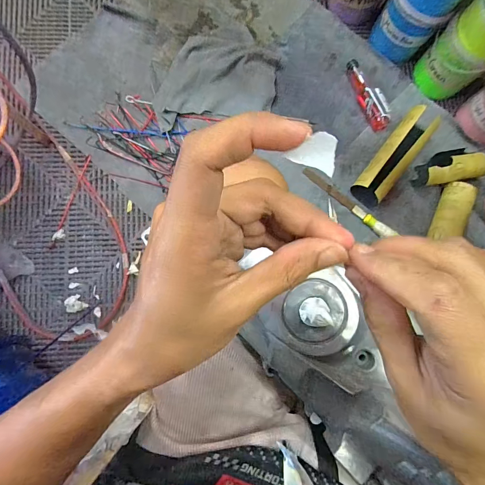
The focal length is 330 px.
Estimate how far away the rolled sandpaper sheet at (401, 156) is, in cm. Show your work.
Opposite edges: (426, 106), (355, 198)
Real size ~ 30.1 cm
Size in pixels = sqrt((426 - 355)**2 + (198 - 106)**2) = 116 px
Depth = focal length * real size / size in pixels = 330 * 30.1 / 116 = 85.6 cm
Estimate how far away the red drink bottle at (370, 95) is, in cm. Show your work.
Opposite edges: (351, 59), (385, 128)
Real size ~ 20.8 cm
Size in pixels = sqrt((385 - 351)**2 + (128 - 59)**2) = 77 px
Depth = focal length * real size / size in pixels = 330 * 20.8 / 77 = 89.1 cm
